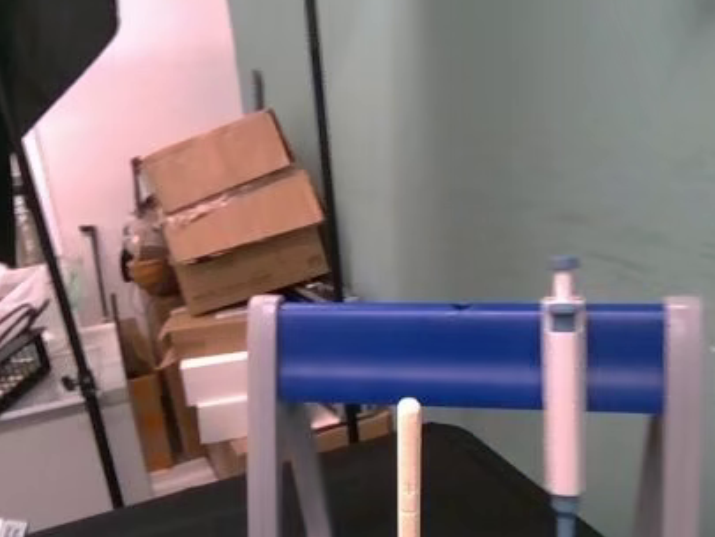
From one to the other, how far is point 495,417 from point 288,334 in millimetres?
924

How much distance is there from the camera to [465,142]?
125.4cm

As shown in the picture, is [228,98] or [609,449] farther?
[228,98]

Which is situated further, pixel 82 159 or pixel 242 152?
pixel 82 159

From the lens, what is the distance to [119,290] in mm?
2621

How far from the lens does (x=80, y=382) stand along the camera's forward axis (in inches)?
43.57

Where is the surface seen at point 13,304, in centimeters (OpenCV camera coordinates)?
(-63.1, 6.7, 127.5)

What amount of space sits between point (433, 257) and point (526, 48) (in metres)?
0.499

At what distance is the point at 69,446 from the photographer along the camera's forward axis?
1197mm

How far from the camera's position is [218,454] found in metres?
1.819

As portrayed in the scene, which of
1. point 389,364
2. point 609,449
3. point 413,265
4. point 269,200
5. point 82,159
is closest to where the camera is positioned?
point 389,364

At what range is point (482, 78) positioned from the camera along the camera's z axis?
1170 millimetres

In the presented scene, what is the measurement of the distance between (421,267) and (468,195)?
27.1 cm

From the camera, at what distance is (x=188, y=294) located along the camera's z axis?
1818 millimetres

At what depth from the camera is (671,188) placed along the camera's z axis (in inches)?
32.93

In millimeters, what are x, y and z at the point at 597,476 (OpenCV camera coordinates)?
(369, 319, 1040)

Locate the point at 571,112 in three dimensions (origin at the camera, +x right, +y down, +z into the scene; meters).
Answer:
(0.298, -0.217, 0.982)

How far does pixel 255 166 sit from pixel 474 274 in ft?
2.413

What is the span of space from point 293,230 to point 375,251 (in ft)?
0.766

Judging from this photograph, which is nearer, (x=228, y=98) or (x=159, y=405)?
(x=159, y=405)

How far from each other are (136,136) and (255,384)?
2273mm

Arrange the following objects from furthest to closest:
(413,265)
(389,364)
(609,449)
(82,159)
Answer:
(82,159), (413,265), (609,449), (389,364)

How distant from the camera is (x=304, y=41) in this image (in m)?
1.941
